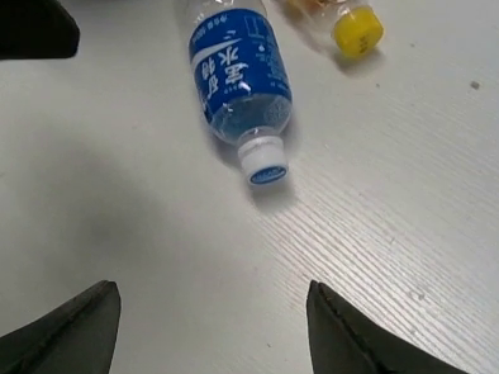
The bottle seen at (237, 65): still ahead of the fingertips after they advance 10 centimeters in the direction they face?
yep
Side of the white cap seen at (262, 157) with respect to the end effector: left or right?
My answer: right.
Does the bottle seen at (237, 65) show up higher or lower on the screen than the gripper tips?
The bottle seen at (237, 65) is higher in the camera image.
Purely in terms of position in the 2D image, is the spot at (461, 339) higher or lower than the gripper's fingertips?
In the 2D image, the spot at (461, 339) appears lower than the gripper's fingertips.
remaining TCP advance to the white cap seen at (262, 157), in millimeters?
Approx. 173 millimeters.
